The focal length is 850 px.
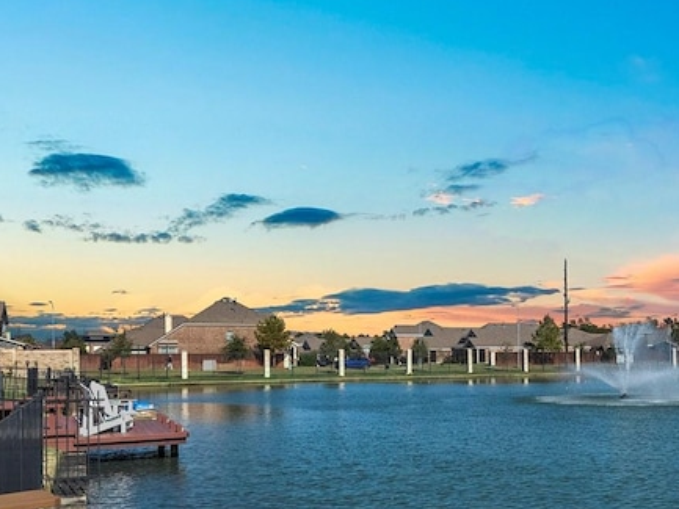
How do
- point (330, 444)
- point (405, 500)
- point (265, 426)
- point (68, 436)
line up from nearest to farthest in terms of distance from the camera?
point (405, 500) → point (68, 436) → point (330, 444) → point (265, 426)

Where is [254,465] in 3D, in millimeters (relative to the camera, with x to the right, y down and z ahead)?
(-2025, 5312, 21380)

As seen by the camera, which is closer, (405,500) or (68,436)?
(405,500)

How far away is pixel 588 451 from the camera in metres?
22.3

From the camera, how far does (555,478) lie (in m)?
18.0

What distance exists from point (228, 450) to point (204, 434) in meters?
5.00

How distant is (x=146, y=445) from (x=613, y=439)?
44.5ft

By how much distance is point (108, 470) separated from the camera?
834 inches

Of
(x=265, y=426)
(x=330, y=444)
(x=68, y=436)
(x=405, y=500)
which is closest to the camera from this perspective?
(x=405, y=500)

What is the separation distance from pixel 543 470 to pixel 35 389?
509 inches

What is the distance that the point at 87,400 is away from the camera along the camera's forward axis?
24533mm

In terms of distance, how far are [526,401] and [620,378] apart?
93.5 ft

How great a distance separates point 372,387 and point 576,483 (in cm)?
4932

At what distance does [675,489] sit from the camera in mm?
15888

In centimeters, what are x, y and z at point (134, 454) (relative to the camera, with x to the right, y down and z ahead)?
(-542, 546, 2357)

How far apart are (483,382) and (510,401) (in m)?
27.8

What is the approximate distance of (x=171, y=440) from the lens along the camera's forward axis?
22360 mm

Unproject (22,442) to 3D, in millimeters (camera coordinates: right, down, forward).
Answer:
(-3653, 2231, 10427)

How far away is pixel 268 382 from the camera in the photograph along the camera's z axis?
236 ft

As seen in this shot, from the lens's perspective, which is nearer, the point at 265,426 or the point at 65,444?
the point at 65,444

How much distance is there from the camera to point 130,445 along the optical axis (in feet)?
73.3

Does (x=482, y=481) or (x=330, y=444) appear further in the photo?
(x=330, y=444)

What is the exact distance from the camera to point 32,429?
11.4 meters
